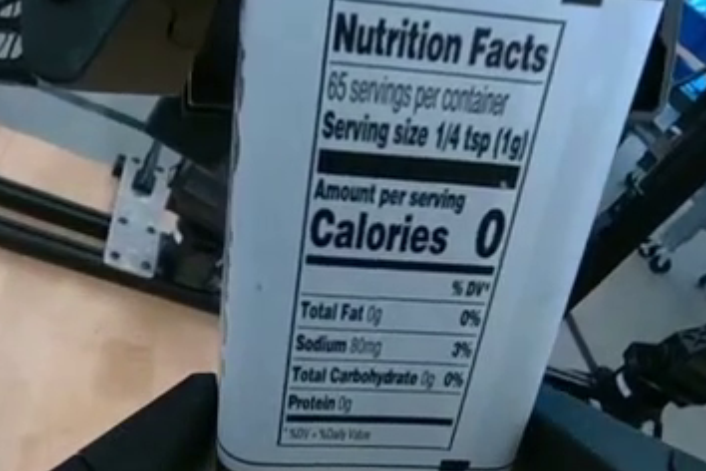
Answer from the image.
### Please, the length of the nutrition label at <421, 210>?
5.5 centimeters

### Tell me if the nutrition label at <421, 210> is wider than 5 centimeters. Yes or no?
No

